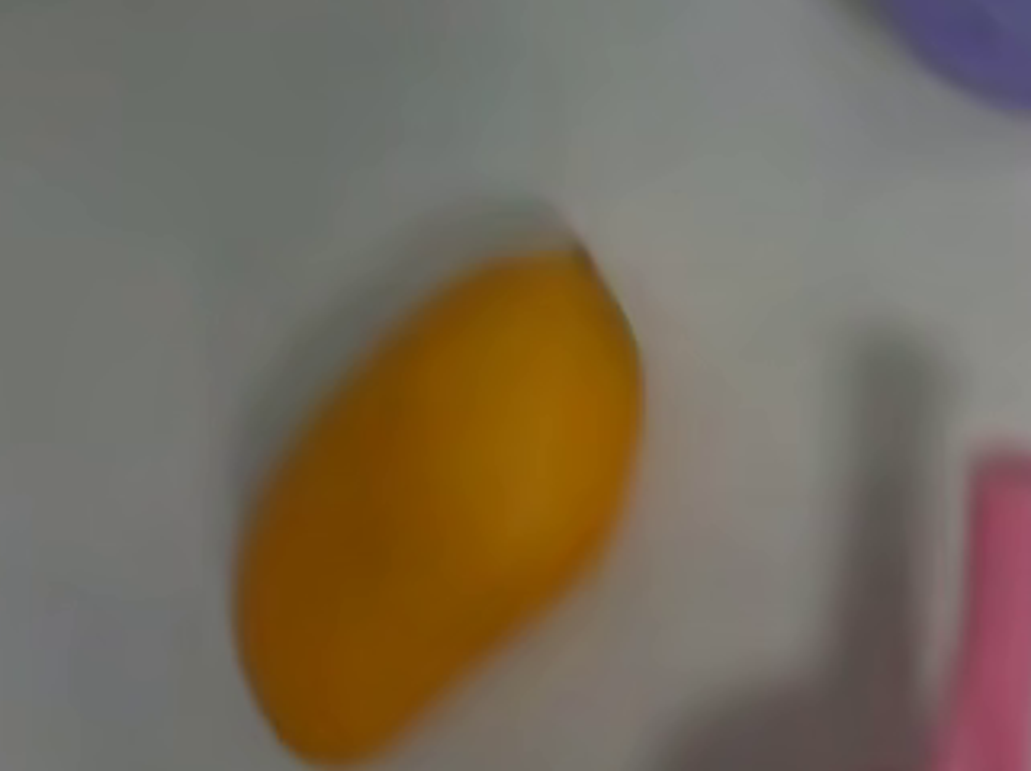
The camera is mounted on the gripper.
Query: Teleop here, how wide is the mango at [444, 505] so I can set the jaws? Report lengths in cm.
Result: The real-world width of the mango at [444, 505] is close to 6.6 cm.
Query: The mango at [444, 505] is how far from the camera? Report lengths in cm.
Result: Along the camera's viewing axis, the mango at [444, 505] is 39.5 cm out.
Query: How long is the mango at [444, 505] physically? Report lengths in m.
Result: Lengthwise, the mango at [444, 505] comes in at around 0.115 m.
